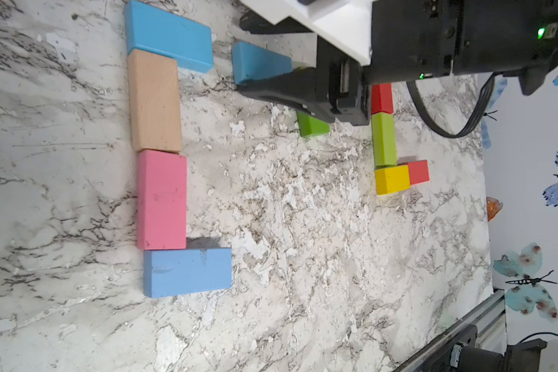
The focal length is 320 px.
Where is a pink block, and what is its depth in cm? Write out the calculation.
Position in the image: (161, 199)
Opposite edges: (162, 151), (162, 249)
Apparent size = 249 − 151 = 98 px
Actual size ≈ 6.0 cm
Depth = focal length × actual size / apparent size = 320 × 6.0 / 98 = 19.6 cm
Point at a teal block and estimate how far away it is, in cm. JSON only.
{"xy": [258, 62], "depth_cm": 26.6}
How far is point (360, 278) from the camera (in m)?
0.37
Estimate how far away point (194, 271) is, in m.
0.22
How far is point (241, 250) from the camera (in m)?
0.26
